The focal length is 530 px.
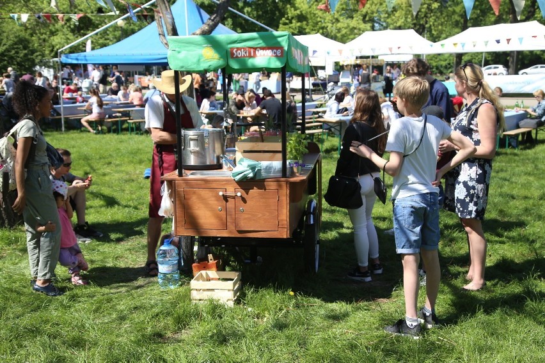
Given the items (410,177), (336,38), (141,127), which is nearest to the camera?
(410,177)

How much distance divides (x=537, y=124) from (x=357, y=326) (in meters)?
10.7

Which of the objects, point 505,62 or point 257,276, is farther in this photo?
point 505,62

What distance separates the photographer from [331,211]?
24.3 feet

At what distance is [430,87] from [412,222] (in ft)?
7.35

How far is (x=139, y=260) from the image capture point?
559 cm

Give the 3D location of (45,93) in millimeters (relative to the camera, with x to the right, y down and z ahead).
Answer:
(-1856, -718, 4355)

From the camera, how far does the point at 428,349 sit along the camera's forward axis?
3.48 metres

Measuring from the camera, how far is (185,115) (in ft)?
16.2

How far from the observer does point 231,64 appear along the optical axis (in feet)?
13.0

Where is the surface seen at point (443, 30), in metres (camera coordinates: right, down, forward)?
(15.57, -13.77, 48.56)

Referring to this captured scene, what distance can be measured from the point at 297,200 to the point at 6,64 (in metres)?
22.9

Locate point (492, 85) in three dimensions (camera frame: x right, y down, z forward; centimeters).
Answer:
(1071, -469, 2602)

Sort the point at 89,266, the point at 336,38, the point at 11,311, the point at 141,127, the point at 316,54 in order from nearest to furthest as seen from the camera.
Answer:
1. the point at 11,311
2. the point at 89,266
3. the point at 141,127
4. the point at 316,54
5. the point at 336,38

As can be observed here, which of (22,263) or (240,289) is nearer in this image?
(240,289)

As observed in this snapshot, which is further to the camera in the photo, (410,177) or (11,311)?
(11,311)

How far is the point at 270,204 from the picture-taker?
4.11m

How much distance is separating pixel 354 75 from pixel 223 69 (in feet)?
95.1

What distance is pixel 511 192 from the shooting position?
8172mm

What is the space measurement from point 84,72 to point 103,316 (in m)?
37.4

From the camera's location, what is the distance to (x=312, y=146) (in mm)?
5852

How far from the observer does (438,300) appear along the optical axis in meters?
4.36

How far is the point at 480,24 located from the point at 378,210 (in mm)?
44592
